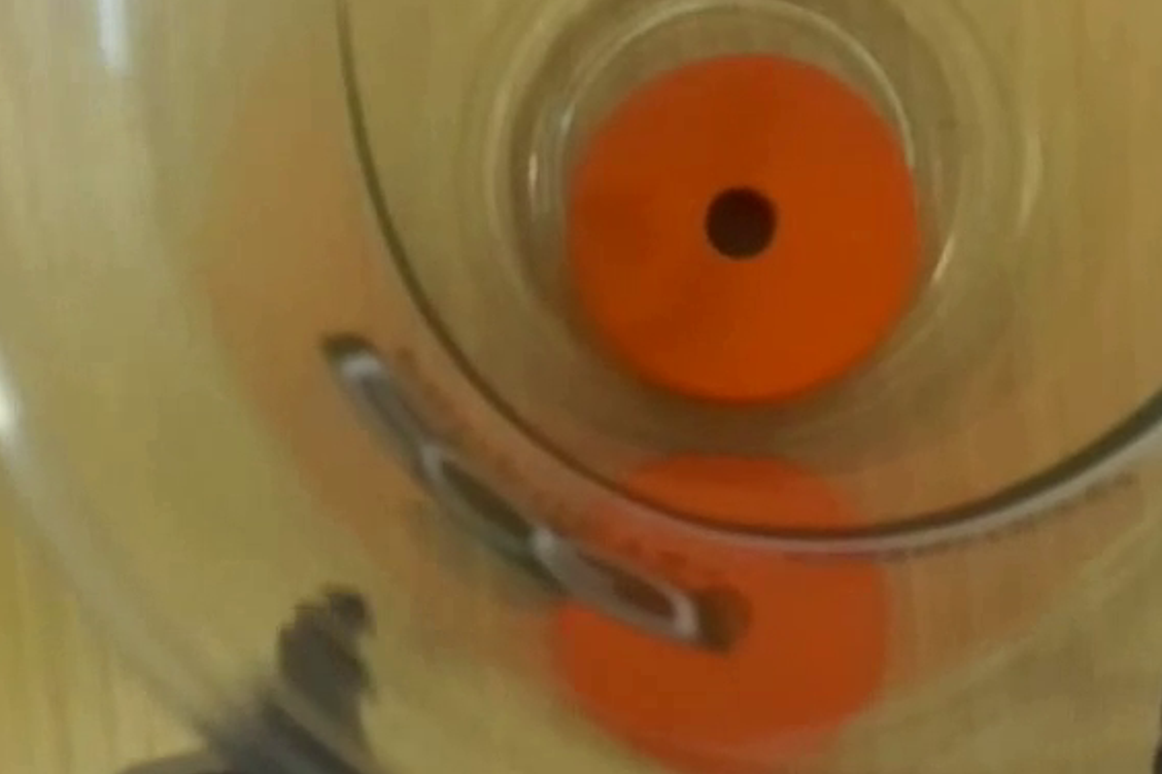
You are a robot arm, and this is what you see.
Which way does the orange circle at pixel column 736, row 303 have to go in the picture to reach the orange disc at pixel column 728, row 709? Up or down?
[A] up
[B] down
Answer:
B
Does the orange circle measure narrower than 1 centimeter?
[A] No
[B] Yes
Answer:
A
